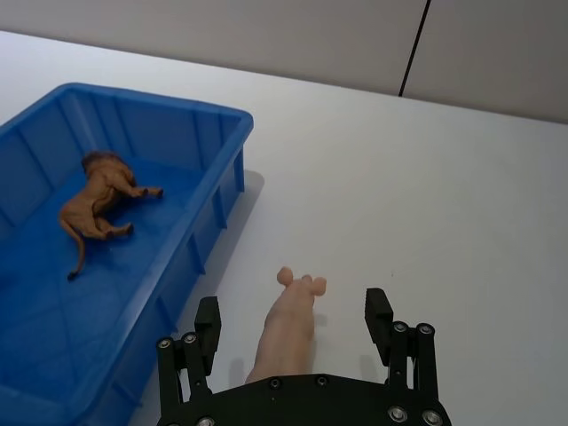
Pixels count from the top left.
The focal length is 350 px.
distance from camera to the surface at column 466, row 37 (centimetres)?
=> 39.7
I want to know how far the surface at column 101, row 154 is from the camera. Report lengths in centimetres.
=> 29.8
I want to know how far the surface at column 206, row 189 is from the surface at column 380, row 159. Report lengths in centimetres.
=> 21.1
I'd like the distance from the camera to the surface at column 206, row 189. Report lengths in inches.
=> 9.0
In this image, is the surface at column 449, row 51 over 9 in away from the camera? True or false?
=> True.
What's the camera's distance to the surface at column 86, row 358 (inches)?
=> 8.6
